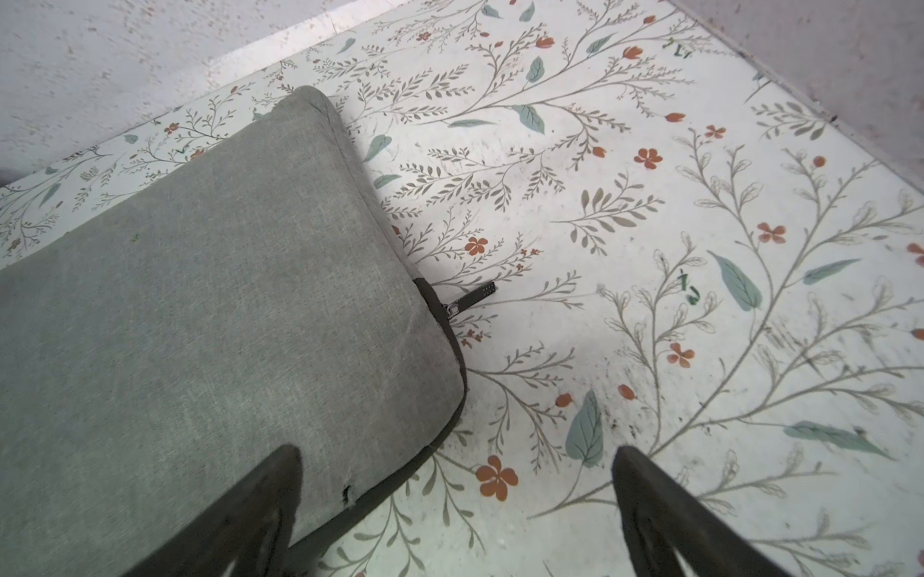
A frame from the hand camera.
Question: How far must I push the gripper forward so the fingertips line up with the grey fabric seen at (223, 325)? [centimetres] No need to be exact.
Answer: Still 10 cm.

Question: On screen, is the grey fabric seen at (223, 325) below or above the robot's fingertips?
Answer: In the photo, the grey fabric seen at (223, 325) is above the robot's fingertips.

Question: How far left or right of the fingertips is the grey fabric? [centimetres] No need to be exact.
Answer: Estimate: 14 cm left.

